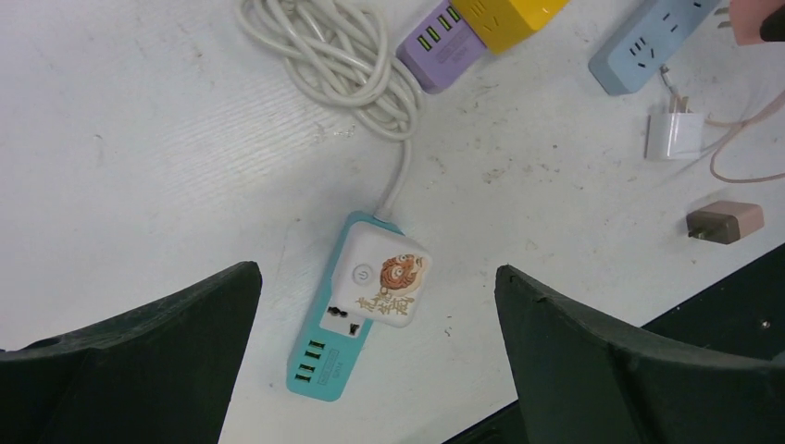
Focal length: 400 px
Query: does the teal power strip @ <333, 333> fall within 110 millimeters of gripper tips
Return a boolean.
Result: False
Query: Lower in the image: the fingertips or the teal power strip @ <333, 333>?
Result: The teal power strip @ <333, 333>
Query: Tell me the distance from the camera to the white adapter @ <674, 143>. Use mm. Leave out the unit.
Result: 361
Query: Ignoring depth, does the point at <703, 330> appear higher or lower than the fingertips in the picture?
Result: Lower
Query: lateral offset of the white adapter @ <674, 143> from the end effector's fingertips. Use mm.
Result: right: 262
